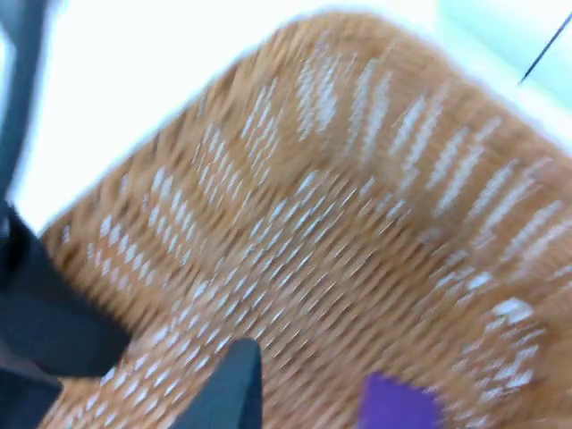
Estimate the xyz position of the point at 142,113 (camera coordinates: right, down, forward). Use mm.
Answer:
(-128, -105, 492)

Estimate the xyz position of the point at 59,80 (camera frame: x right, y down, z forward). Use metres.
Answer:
(-0.204, -0.135, 0.498)

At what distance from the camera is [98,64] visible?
0.51 meters

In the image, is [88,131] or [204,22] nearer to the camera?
[88,131]

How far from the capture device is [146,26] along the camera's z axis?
0.53 metres

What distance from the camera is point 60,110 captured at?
0.49 m

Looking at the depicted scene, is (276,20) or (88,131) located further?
(276,20)

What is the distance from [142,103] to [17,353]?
1.113ft

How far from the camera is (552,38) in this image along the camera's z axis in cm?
47.3

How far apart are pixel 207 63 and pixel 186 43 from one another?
0.03 metres

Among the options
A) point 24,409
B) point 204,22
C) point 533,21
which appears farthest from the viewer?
point 204,22

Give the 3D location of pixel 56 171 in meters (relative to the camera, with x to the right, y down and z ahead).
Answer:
(-0.193, -0.050, 0.464)

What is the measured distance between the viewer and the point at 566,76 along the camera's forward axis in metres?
0.49

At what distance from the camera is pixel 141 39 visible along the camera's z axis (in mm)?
523

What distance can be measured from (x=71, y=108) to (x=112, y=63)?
0.06 metres

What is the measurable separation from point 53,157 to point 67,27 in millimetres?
141

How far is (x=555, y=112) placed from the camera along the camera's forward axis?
20.76 inches

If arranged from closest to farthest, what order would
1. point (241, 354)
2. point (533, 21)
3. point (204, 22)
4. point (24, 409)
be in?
point (241, 354), point (24, 409), point (533, 21), point (204, 22)

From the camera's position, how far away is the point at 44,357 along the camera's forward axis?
209mm

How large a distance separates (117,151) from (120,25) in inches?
5.45

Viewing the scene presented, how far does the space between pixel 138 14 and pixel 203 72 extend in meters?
0.09

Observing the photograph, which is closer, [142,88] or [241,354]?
[241,354]

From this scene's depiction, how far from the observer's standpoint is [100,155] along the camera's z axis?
18.62 inches
